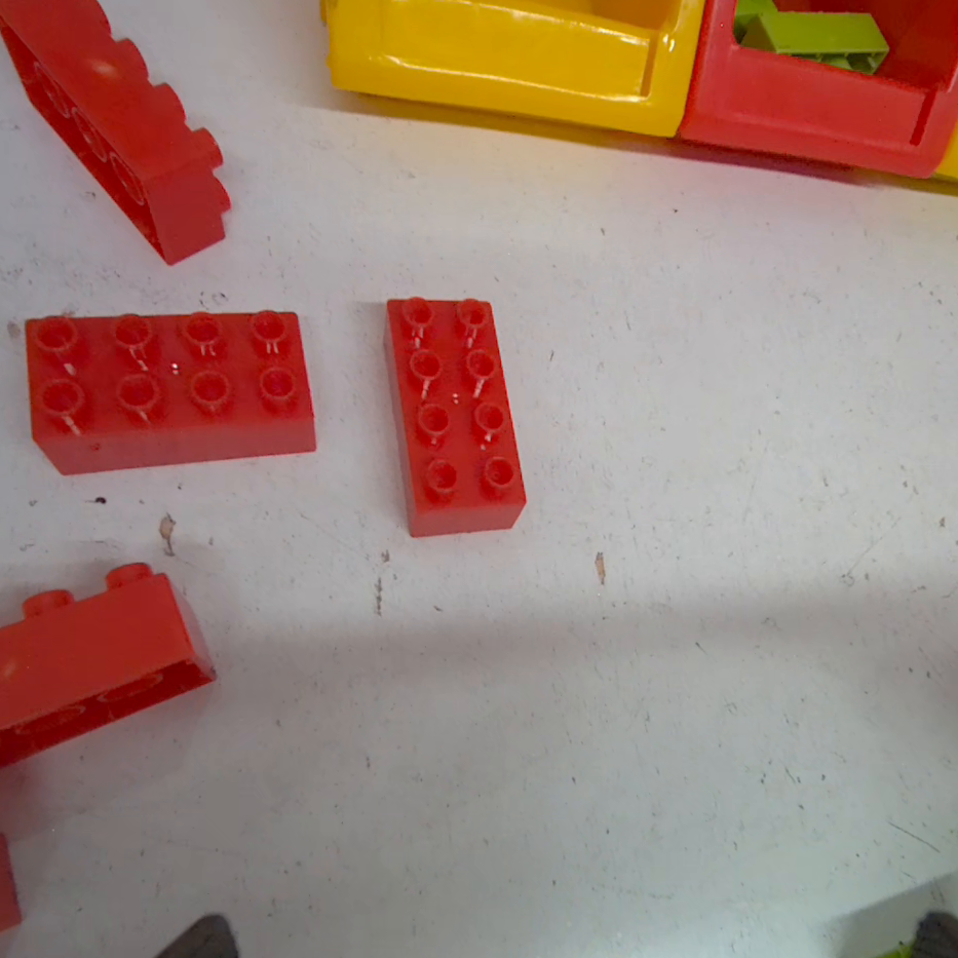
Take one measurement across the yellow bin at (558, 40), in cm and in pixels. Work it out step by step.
Physical size ≈ 12.0 cm
Edges: (330, 49), (696, 49)
Size in pixels = 696 - 330 = 366 px
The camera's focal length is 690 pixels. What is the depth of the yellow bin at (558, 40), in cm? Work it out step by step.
Depth = focal length × physical size / size in pixels = 690 × 12.0 / 366 = 22.6 cm
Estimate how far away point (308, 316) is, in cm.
21.5
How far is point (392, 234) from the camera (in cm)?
23.2
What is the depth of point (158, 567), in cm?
18.1
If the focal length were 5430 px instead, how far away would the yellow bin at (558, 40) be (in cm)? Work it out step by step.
Depth = focal length × physical size / size in pixels = 5430 × 12.0 / 366 = 178.0 cm
